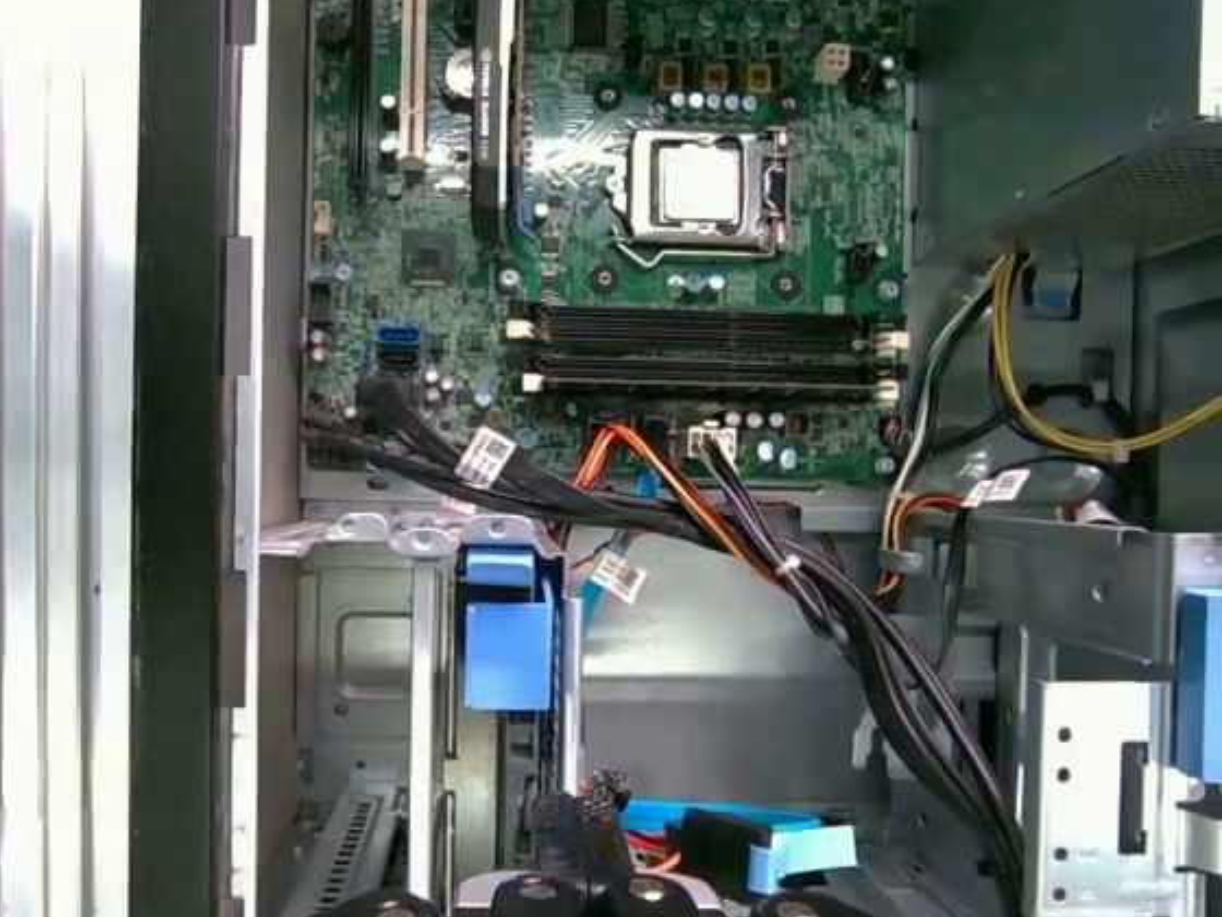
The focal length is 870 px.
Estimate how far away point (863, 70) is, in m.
0.351
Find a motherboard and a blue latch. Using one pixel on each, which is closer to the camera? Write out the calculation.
Motherboard: at (607, 180), depth ≈ 35.0 cm
Blue latch: at (511, 627), depth ≈ 21.2 cm
Comparison: 21.2 < 35.0
Closer to the camera: blue latch
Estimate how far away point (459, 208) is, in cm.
35.1
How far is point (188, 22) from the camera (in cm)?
18.9
